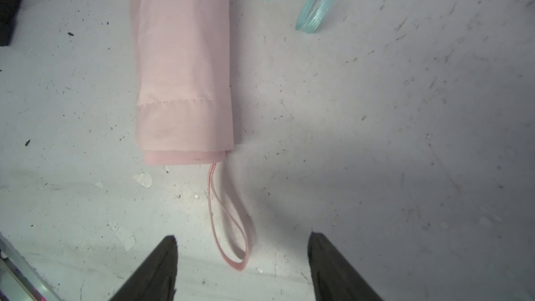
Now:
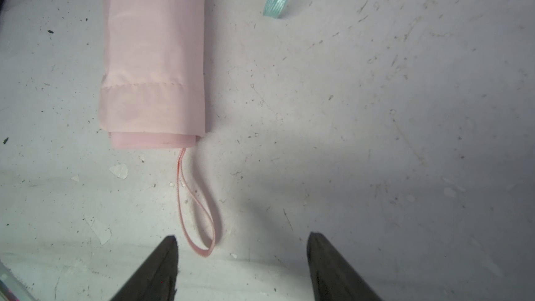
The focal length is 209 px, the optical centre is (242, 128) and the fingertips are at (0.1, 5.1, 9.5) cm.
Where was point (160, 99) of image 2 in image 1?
[190, 116]
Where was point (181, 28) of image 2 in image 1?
[211, 43]
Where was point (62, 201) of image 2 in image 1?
[86, 206]
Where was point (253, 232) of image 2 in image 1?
[279, 248]
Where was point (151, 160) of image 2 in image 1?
[176, 171]
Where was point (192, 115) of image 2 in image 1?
[221, 131]
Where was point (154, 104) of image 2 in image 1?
[184, 122]
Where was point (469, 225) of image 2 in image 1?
[504, 256]
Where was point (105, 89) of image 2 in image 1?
[137, 107]
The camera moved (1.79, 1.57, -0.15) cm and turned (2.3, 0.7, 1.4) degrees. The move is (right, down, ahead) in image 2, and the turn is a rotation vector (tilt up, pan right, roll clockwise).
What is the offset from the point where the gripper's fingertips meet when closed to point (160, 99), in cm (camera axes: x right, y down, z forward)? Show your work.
Same point in image 1: (190, 116)
Lens distortion: small
With the camera's turn undone = (190, 116) rotated by (-2.3, -0.7, -1.4) degrees = (187, 126)
Disparity in x = 187 − 160 = 27 px
Pixels from centre = 187 − 242 = -55 px
Depth = (focal length × move right − pixels from centre × move ahead) / disparity = (209 × 1.79 − (-55) × (-0.15)) / 27 = (374.11 − 8.25) / 27 = 365.86 / 27 = 13.6 cm
Right of the camera = (x − centre x) × depth / focal length = (160 − 242) × 13.6 / 209 = -5.3 cm
Down from the camera = (y − centre y) × depth / focal length = (99 − 128) × 13.6 / 209 = -1.9 cm
From the fingertips = (right, down, depth) − fingertips = (-5.3, -1.9, 13.6) − (0.1, 5.1, 9.5) = (-5.4, -7.0, 4.1) cm
If I closed now, would that point be between the fingertips? no
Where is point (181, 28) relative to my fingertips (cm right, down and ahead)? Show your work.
Same point in image 1: (211, 43)
Lens distortion: small
With the camera's turn undone = (211, 43) rotated by (-2.3, -0.7, -1.4) degrees = (207, 53)
Disparity in x = 207 − 181 = 26 px
Pixels from centre = 207 − 242 = -35 px
Depth = (focal length × move right − pixels from centre × move ahead) / disparity = (209 × 1.79 − (-35) × (-0.15)) / 26 = (374.11 − 5.25) / 26 = 368.86 / 26 = 14.2 cm
Right of the camera ≈ -4.1 cm
Down from the camera ≈ -6.3 cm
From the fingertips = (right, down, depth) − fingertips = (-4.1, -6.3, 14.2) − (0.1, 5.1, 9.5) = (-4.2, -11.4, 4.7) cm
If I closed now, would that point be between the fingertips? no
